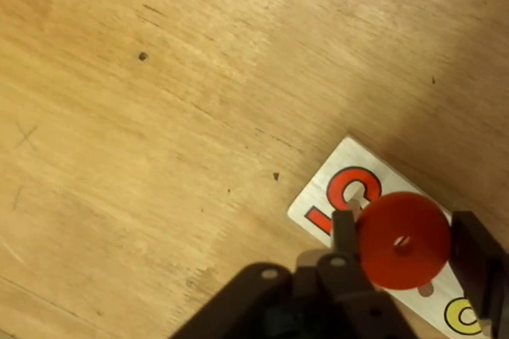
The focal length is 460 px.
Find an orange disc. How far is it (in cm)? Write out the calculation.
Position in the image: (401, 224)
Edges: (397, 192), (411, 288)
Size in the image = sqrt((411 - 397)^2 + (288 - 192)^2) = 97 px
Actual size: about 3.5 cm
Distance from the camera = focal length * actual size / size in the image = 460 * 3.5 / 97 = 16.6 cm
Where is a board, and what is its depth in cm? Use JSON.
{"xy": [354, 179], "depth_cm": 24.1}
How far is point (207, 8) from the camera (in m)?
0.23
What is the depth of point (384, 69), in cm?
22.9
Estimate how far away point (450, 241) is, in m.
0.17
